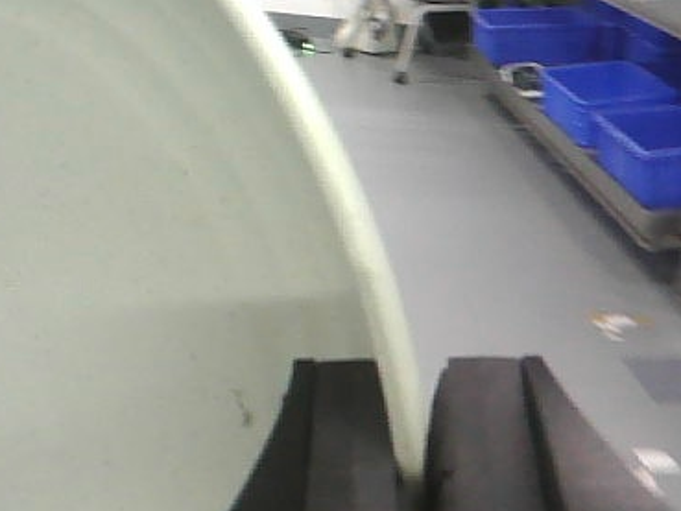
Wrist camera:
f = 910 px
The surface at (504, 380) sits eleven centimetres from the camera.
The plate at (50, 279) sits fifteen centimetres from the camera.
Between the surface at (591, 144) and the surface at (161, 120), the more distant from the lens is the surface at (591, 144).
Between the surface at (665, 371) and the surface at (327, 320), the lens is nearest to the surface at (327, 320).
Out of the surface at (69, 211) and the surface at (447, 237), the one further from the camera is the surface at (447, 237).
Taking depth into account, the surface at (447, 237) and the plate at (50, 279) are two hundred forty-four centimetres apart.
